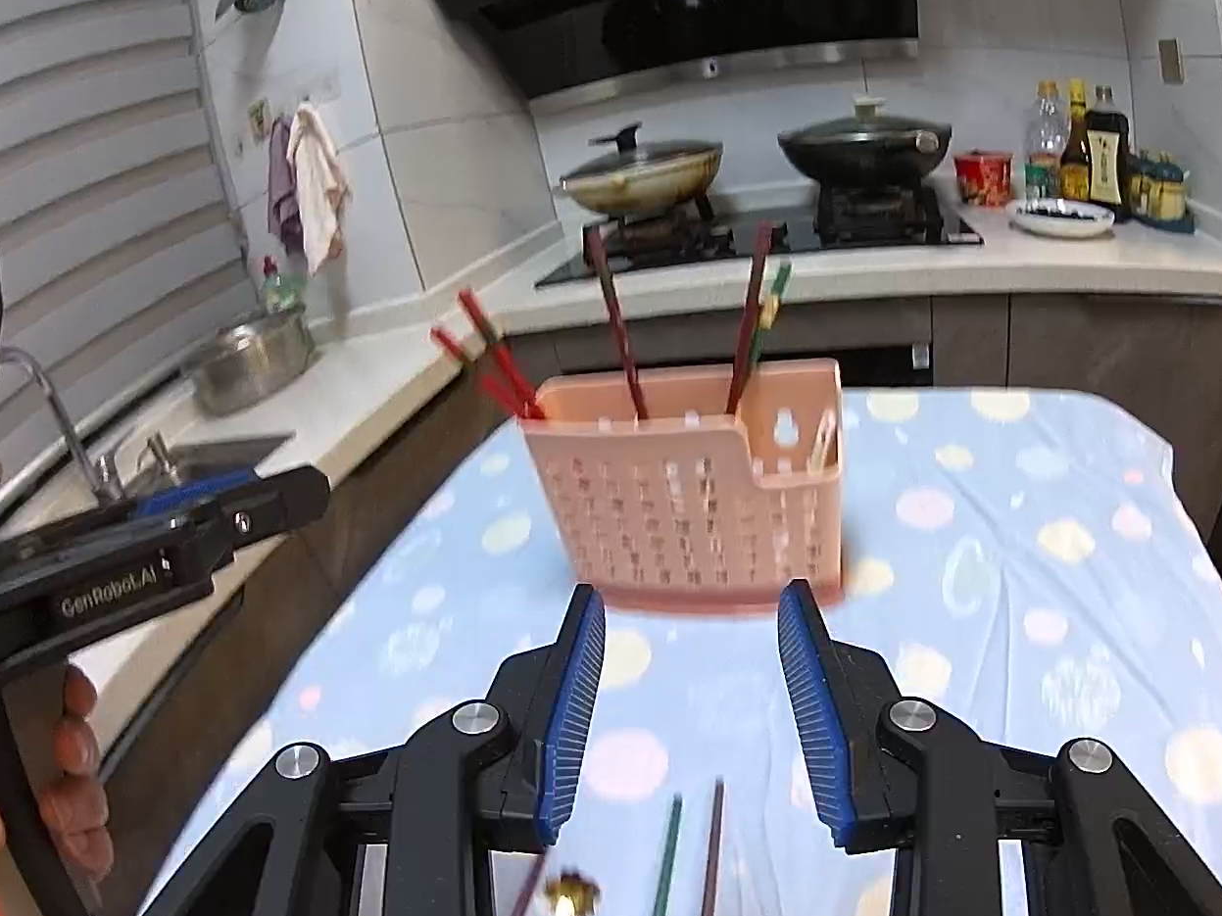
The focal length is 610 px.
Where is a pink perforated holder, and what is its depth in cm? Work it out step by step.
Pixel: (694, 507)
Endpoints: (548, 498), (840, 482)
Apparent span = sqrt((840 - 548)^2 + (498 - 482)^2) = 292 px
Real span: about 17.8 cm
Distance from the camera = focal length * real span / apparent span = 610 * 17.8 / 292 = 37.2 cm
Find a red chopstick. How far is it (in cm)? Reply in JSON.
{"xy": [596, 238], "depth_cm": 36.7}
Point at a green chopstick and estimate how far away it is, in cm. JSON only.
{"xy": [666, 866], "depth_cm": 24.8}
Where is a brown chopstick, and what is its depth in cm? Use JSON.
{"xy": [715, 831], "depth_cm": 26.2}
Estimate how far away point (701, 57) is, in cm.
110.6
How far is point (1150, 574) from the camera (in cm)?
33.0
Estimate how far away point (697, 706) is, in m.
0.332
